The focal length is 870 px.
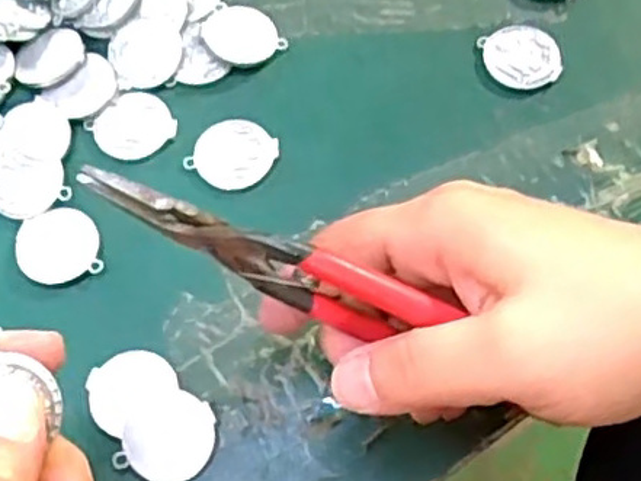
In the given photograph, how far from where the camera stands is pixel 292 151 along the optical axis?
331mm

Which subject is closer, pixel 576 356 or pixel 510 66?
pixel 576 356

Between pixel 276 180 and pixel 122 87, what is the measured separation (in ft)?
0.241

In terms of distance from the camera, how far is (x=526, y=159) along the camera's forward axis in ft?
1.091

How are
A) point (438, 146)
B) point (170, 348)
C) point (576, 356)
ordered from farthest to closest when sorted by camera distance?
1. point (438, 146)
2. point (170, 348)
3. point (576, 356)

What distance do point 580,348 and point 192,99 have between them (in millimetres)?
191

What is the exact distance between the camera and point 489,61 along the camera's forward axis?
349 mm

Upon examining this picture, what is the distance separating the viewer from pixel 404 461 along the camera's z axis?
288mm

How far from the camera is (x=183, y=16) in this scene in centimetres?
34.9

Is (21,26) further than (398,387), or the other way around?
(21,26)

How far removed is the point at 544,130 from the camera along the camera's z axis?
339 mm

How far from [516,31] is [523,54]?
10mm

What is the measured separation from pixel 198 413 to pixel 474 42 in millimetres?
184

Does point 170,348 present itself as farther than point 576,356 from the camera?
Yes

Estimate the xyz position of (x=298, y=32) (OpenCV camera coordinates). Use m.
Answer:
(-0.009, -0.085, 0.355)

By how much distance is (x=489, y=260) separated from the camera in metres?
0.223

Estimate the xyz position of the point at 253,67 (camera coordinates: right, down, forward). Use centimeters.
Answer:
(-2.7, -6.9, 34.7)

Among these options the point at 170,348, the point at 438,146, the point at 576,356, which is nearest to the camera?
the point at 576,356

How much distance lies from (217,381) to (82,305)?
0.056 meters

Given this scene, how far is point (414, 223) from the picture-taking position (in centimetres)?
24.0

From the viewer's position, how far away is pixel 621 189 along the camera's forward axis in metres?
0.328

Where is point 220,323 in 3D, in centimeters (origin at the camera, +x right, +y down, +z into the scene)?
(-3.5, 2.9, 30.6)

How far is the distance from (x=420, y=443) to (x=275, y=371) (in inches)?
2.15
